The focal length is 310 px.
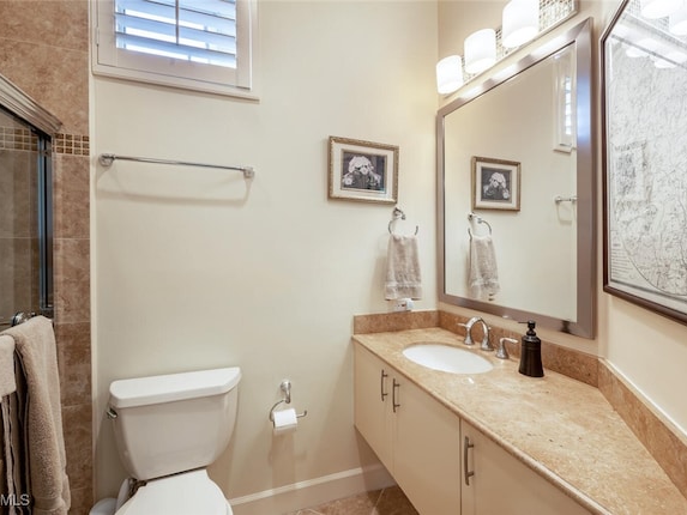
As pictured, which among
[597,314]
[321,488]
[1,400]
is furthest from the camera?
[321,488]

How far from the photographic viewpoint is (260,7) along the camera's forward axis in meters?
1.52

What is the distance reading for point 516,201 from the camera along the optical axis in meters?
1.44

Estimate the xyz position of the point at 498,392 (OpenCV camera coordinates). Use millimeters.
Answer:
(512, 449, 1062)

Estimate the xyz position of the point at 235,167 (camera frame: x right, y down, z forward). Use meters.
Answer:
(-0.52, -0.43, 1.46)

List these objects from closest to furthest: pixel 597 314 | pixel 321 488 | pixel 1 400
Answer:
1. pixel 1 400
2. pixel 597 314
3. pixel 321 488

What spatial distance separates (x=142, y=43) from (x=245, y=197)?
2.58 ft

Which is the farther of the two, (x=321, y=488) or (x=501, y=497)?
(x=321, y=488)

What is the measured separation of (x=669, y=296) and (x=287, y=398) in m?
1.42

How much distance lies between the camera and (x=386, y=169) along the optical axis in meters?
1.76

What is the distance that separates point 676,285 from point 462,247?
103cm

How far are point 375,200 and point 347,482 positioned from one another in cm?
154

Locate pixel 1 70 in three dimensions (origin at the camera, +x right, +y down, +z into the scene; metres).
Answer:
(-1.31, -0.72, 1.13)

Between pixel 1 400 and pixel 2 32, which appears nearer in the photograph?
pixel 1 400

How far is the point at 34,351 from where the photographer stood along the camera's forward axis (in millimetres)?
835

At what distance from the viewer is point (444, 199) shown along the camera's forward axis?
71.5 inches

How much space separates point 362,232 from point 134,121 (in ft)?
3.88

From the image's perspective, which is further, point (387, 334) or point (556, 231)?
point (387, 334)

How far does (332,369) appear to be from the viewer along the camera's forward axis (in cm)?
167

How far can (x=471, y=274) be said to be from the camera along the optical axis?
166cm

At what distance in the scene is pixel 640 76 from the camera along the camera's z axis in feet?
2.72

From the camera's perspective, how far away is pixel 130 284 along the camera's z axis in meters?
1.31

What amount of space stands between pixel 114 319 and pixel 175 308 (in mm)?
241
